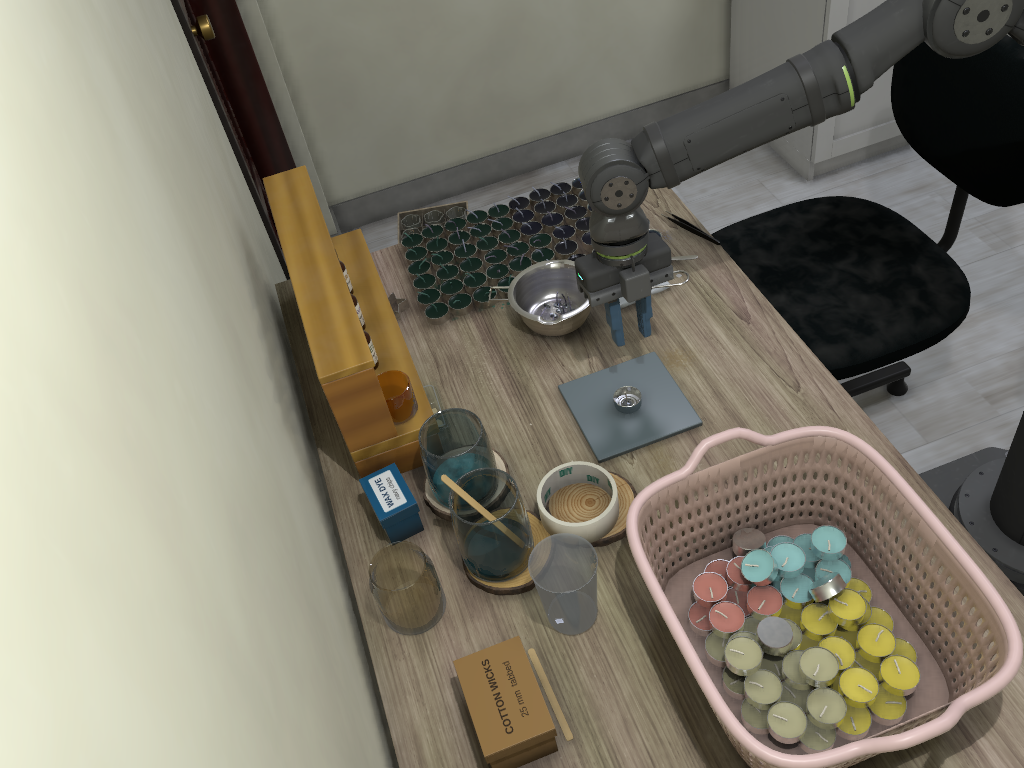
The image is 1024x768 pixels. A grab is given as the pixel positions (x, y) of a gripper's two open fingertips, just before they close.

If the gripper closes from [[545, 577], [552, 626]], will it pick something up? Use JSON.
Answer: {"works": true}

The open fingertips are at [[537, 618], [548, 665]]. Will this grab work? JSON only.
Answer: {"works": false, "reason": "misses"}

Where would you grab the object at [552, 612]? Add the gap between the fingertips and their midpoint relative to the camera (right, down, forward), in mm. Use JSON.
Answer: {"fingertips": [[531, 609], [608, 588]], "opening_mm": 86, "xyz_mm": [63, 231, 1003]}

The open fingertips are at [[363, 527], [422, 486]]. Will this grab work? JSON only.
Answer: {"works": true}

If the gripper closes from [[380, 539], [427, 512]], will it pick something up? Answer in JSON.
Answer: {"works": true}

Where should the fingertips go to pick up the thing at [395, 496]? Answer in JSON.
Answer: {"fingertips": [[366, 517], [418, 492]]}

